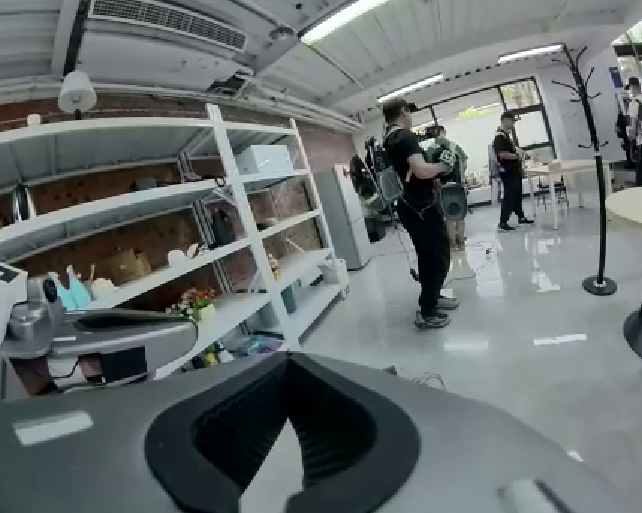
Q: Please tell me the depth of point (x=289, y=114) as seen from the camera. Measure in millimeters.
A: Roughly 2922 millimeters
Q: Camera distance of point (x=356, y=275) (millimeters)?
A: Roughly 3046 millimeters
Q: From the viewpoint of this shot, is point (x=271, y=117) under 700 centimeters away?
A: Yes
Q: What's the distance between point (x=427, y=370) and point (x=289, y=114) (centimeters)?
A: Roughly 337.9 centimeters
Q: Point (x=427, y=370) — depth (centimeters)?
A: Roughly 122.6 centimeters
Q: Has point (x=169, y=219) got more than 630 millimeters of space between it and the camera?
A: Yes
